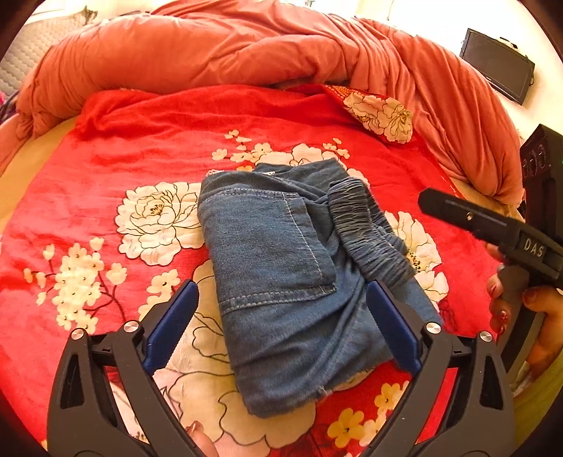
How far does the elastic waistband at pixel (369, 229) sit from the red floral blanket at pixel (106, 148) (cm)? Between the red floral blanket at pixel (106, 148) and the elastic waistband at pixel (369, 229), the distance is 38.2 centimeters.
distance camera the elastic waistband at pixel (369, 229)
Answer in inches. The elastic waistband at pixel (369, 229) appears at a camera distance of 6.5 inches.
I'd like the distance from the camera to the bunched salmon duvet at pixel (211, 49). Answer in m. The estimated depth of the bunched salmon duvet at pixel (211, 49) from the camera is 0.310 meters.
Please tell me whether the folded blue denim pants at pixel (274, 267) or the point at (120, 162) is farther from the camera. Between the folded blue denim pants at pixel (274, 267) and the point at (120, 162), the object deeper in the scene is the point at (120, 162).
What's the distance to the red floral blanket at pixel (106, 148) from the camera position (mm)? The distance from the camera to the red floral blanket at pixel (106, 148) is 247 millimeters.
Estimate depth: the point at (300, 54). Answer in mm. The distance between the lens and the point at (300, 54) is 332 millimeters.
